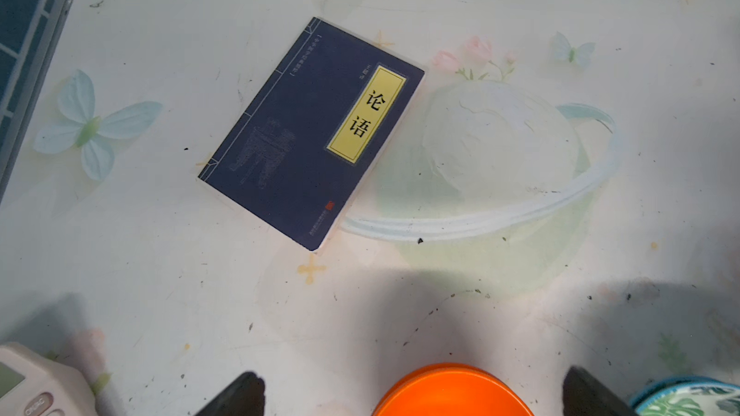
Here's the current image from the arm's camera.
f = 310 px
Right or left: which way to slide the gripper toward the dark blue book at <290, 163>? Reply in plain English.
Left, that's it.
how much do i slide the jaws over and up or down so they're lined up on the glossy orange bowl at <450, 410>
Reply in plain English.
Correction is 2.6 cm right and 13.3 cm down.
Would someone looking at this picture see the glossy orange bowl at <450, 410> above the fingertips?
No.
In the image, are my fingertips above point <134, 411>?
Yes.
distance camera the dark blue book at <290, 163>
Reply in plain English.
27.3 cm or so.
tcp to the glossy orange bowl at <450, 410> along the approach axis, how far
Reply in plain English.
Around 6.6 cm forward.
